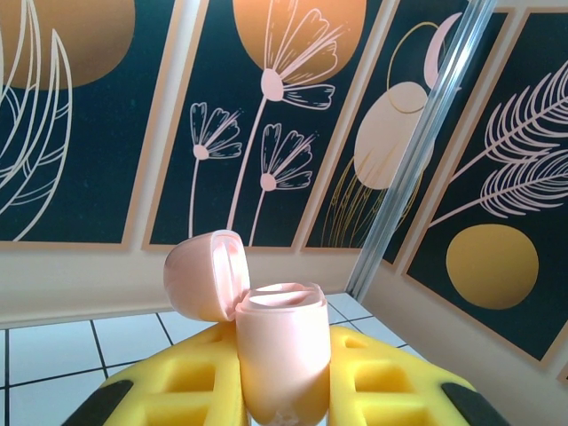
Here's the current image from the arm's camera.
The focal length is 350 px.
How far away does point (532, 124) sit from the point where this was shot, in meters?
Roughly 0.68 meters.

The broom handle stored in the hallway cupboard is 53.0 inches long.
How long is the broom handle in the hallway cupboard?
The broom handle is 53.0 inches long.

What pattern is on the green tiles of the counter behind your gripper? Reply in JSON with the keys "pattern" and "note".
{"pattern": null, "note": "The tiles are white rather than green, and they look plain with dark grout lines."}

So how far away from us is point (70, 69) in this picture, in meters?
Somewhere near 0.41 meters.

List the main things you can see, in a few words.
Yellow gripper fingers, pink object, tiled surface, botanical wall panels, clear strip

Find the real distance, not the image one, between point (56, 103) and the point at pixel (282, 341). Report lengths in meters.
They're about 0.47 meters apart.

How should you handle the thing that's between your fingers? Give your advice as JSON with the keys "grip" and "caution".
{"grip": "Hold it gently but steadily from both sides.", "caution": "Keep it level and avoid knocking the tilted part at its top."}

